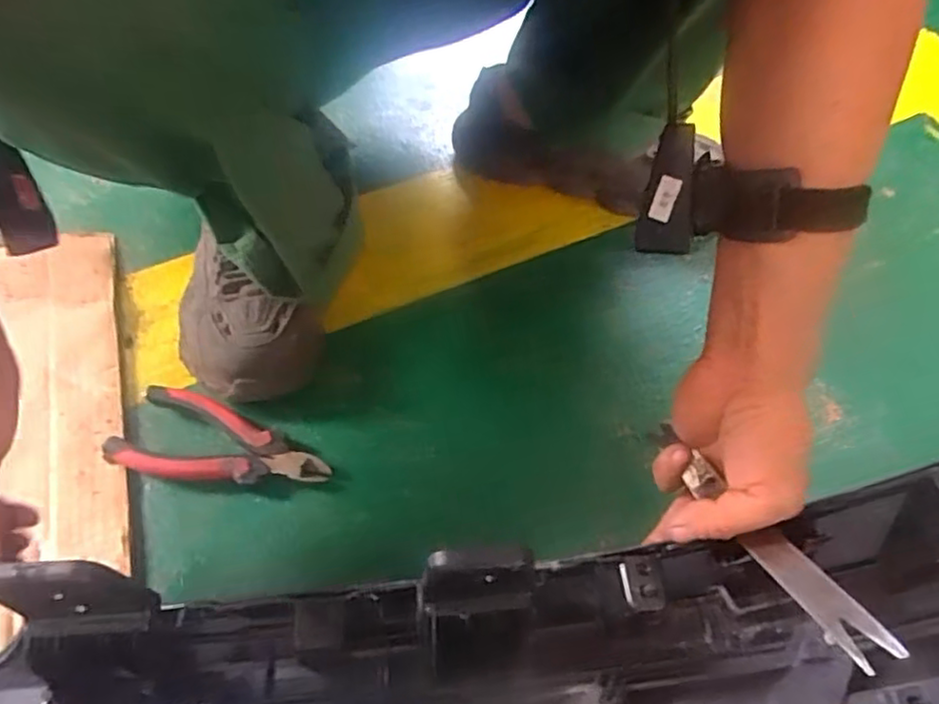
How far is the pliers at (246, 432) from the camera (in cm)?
46.2
